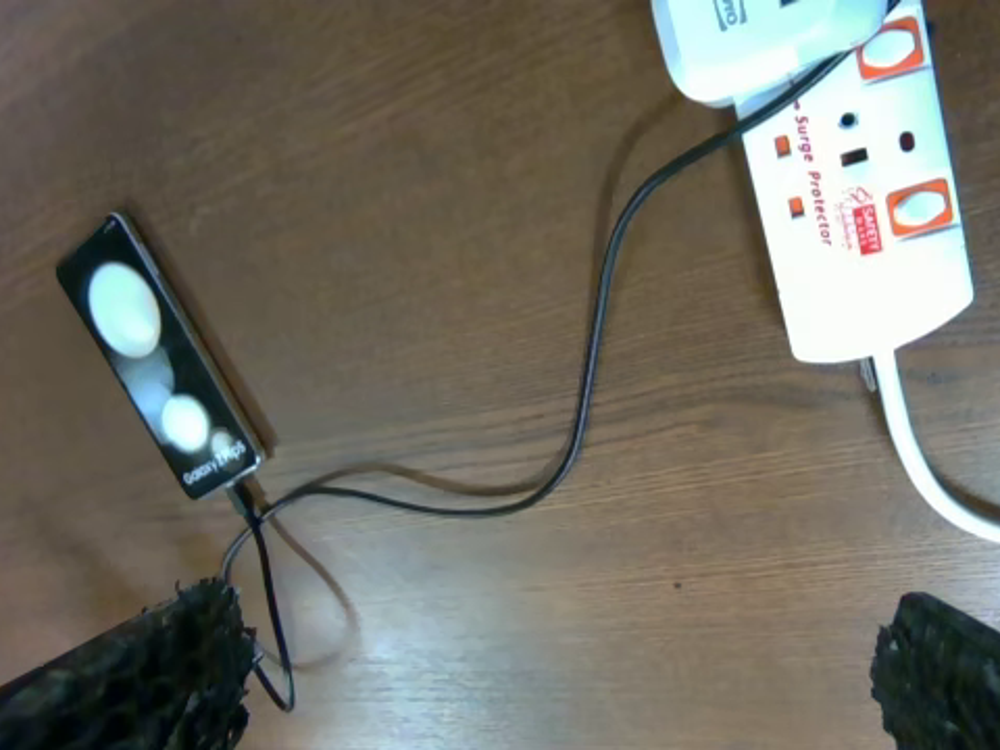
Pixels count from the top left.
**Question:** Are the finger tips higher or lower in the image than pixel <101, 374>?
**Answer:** Lower.

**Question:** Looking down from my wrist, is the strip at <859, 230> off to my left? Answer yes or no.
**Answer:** No.

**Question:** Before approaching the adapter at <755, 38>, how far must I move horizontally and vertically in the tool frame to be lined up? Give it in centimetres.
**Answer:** Right 5.6 cm, up 7.9 cm.

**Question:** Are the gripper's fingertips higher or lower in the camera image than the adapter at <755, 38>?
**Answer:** Lower.

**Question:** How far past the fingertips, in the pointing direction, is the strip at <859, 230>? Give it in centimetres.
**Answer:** Roughly 16.9 cm.

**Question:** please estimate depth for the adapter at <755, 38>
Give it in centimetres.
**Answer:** Roughly 20.9 cm.

